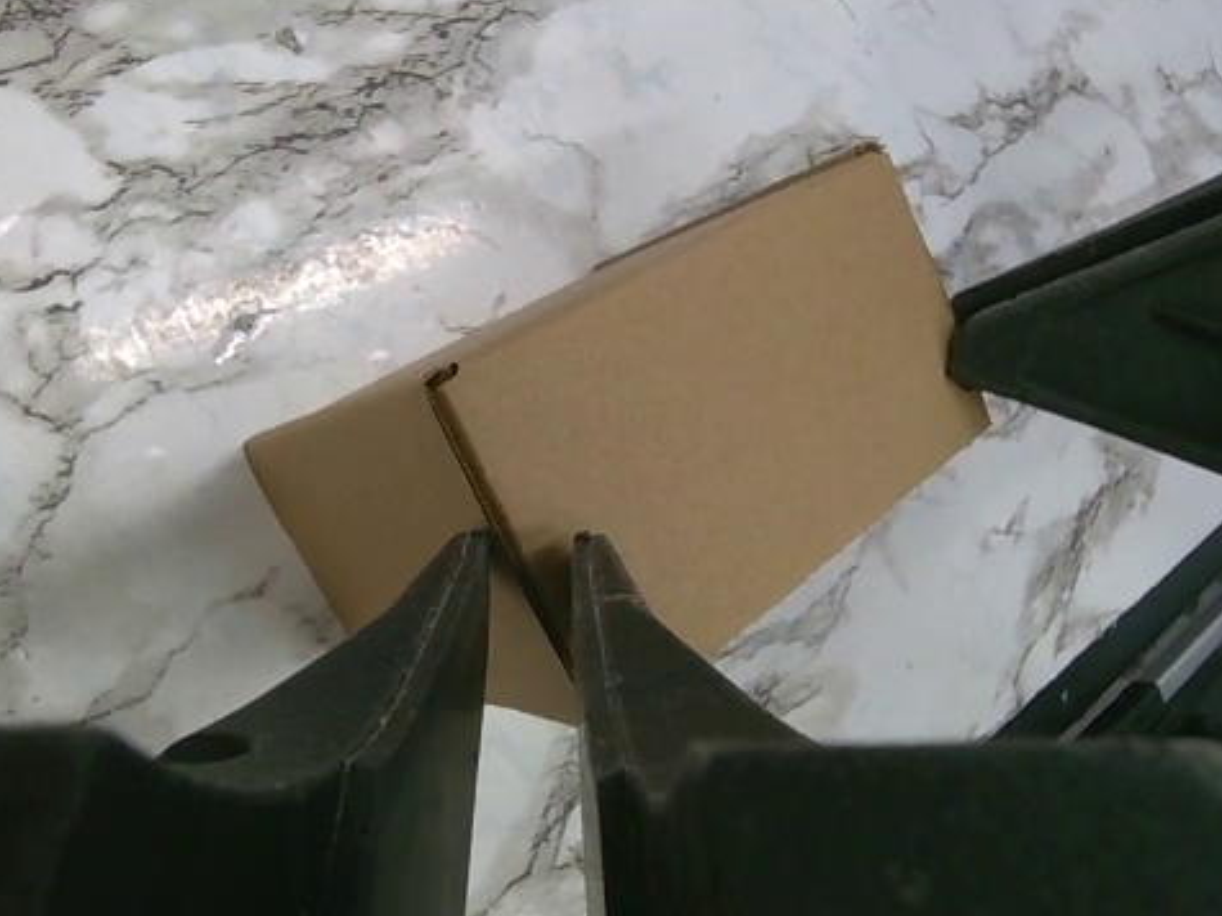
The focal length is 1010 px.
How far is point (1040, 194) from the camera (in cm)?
39.9
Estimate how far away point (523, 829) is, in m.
0.25
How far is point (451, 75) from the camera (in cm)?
26.3
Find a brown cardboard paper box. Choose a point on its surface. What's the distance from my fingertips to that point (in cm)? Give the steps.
Where the fingertips would meet: at (526, 561), depth ≈ 14.9 cm
Brown cardboard paper box: at (726, 397), depth ≈ 16.7 cm
Forward = object depth − fingertip depth = 16.7 − 14.9 = 1.8 cm
Right of the fingertips ≈ 3.2 cm
Down from the fingertips ≈ -2.5 cm
Total distance = √(forward² + right² + down²) = √(1.8² + 3.2² + (-2.5)²) = 4.4 cm
